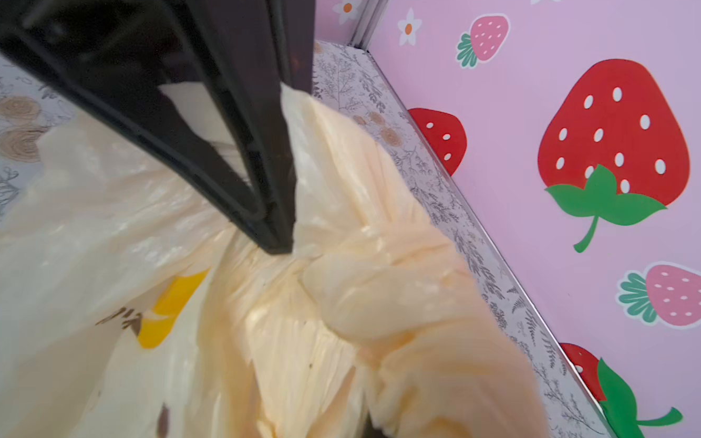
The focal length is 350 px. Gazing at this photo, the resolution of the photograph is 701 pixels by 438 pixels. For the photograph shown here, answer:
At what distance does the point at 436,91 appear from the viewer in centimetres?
60.1

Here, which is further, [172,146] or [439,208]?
[439,208]

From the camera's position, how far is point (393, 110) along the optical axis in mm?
607

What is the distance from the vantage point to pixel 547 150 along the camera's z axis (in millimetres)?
454

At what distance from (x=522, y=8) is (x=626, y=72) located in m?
0.171

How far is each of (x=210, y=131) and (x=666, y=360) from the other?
0.515 metres

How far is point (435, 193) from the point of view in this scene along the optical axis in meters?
0.521

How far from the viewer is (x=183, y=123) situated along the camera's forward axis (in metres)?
0.098

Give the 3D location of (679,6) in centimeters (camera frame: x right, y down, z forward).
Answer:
(35.4, -21.4, 31.7)

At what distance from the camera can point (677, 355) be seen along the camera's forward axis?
0.362 metres

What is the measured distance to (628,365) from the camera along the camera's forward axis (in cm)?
40.3

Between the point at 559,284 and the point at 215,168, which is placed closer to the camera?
the point at 215,168

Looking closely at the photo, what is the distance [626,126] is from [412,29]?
404 mm

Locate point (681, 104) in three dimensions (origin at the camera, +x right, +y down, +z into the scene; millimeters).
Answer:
(360, -116, 328)

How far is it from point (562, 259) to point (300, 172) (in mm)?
485

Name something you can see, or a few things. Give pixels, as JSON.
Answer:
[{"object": "knot", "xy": [338, 276]}]

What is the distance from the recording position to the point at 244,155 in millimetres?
86
